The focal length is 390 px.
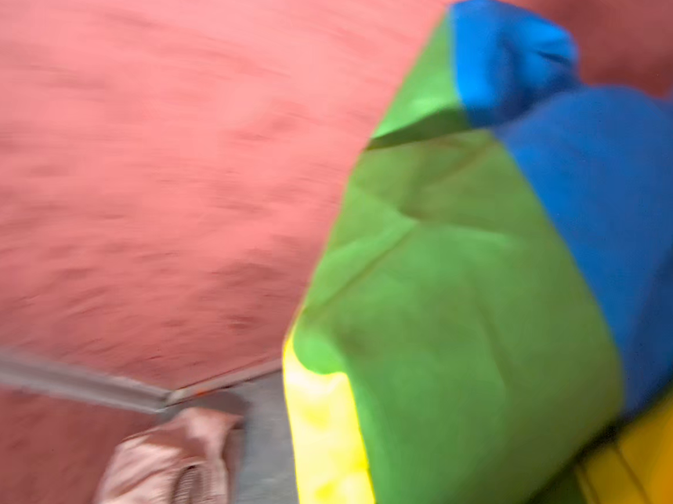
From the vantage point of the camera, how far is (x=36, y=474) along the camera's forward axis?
0.803 meters

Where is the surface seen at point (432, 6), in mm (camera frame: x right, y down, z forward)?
(59, -140, 224)

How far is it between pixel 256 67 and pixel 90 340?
58.3 centimetres

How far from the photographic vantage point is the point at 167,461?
27.04 inches

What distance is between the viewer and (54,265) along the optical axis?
1.676ft

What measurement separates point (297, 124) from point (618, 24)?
0.231m

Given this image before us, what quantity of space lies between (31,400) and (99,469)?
17.1 centimetres

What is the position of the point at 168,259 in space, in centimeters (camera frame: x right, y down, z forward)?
(-17.8, 0.6, 47.9)

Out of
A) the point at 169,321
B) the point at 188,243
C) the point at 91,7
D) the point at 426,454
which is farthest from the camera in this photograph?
the point at 169,321

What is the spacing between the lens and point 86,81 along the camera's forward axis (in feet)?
0.980

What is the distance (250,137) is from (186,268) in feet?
0.731

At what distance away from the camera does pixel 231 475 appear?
662mm

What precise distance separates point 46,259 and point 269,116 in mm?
341

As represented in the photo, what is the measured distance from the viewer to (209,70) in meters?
0.280

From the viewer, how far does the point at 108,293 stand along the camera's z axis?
558mm

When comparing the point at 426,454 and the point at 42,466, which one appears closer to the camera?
the point at 426,454

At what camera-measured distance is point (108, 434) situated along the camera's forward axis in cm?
89.2

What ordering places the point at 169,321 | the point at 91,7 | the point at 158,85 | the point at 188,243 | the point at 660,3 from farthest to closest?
1. the point at 169,321
2. the point at 188,243
3. the point at 158,85
4. the point at 91,7
5. the point at 660,3

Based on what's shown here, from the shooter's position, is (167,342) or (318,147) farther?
(167,342)

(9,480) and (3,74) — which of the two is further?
(9,480)

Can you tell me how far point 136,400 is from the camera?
0.920 metres

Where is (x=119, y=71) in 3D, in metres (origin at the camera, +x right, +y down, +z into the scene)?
(-0.139, -0.113, 0.289)

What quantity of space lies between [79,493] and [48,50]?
0.811 meters
